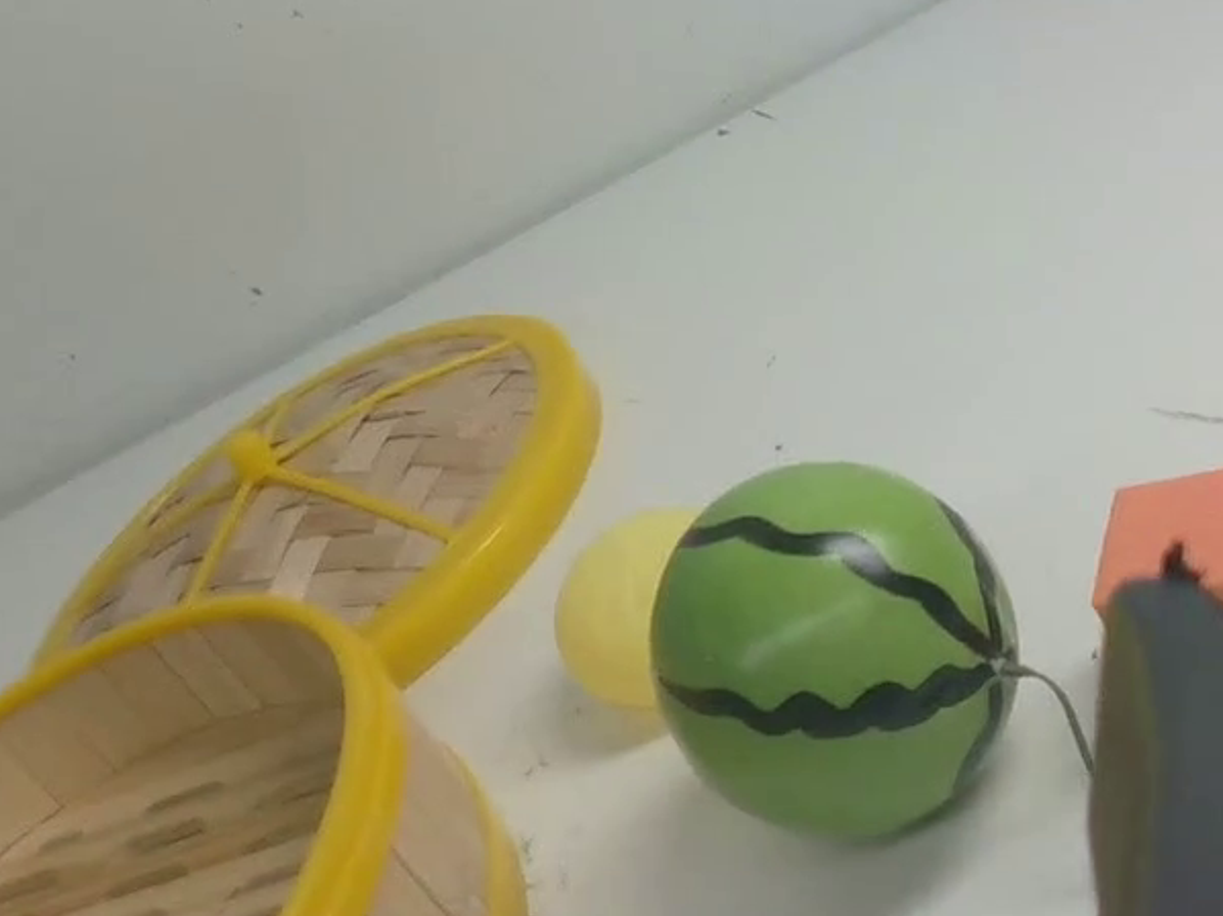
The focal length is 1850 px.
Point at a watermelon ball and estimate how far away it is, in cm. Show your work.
Pixel: (835, 638)
Edge pixels: (668, 566), (997, 731)
Size in the image = √((997 − 668)² + (731 − 566)²) = 368 px
Real size ≈ 7.3 cm
Distance from the camera = focal length × real size ÷ size in the image = 1850 × 7.3 ÷ 368 = 36.7 cm
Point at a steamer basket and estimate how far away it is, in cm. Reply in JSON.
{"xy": [199, 808], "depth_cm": 49.5}
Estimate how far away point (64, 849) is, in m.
0.512
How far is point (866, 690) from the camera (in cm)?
35.8
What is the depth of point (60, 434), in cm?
83.7
